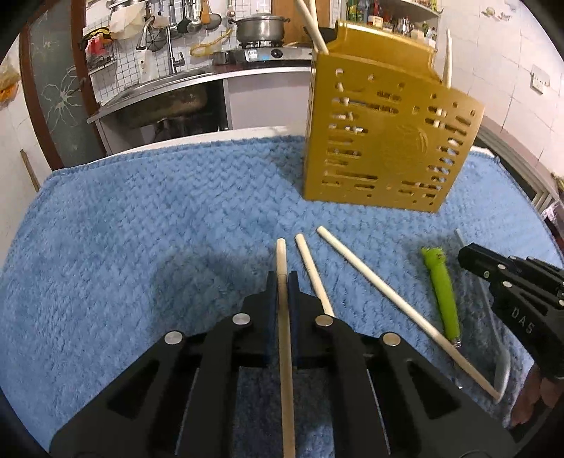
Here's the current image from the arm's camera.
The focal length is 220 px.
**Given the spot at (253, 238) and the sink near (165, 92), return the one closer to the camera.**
The spot at (253, 238).

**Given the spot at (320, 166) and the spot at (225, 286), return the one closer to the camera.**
The spot at (225, 286).

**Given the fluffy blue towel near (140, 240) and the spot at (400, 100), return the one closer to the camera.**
The spot at (400, 100).

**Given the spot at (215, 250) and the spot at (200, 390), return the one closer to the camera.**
The spot at (200, 390).

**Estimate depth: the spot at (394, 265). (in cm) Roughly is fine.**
Approx. 15 cm.

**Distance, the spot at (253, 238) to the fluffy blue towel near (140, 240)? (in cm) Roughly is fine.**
Approx. 10 cm.

